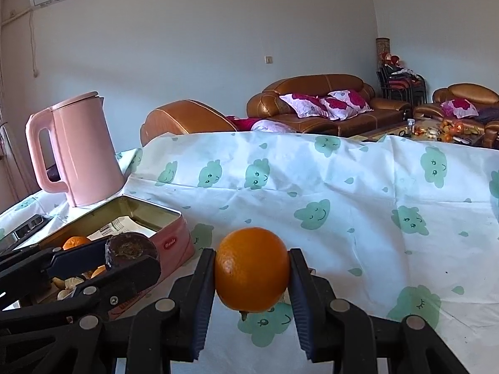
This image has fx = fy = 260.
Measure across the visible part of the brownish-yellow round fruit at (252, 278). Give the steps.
Real size ≈ 3.8 cm
Endpoints: (252, 227), (252, 312)
Size in the image = 312 − 227 = 85 px
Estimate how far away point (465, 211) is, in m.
0.254
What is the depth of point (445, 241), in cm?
21.9
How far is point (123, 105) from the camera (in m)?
2.153
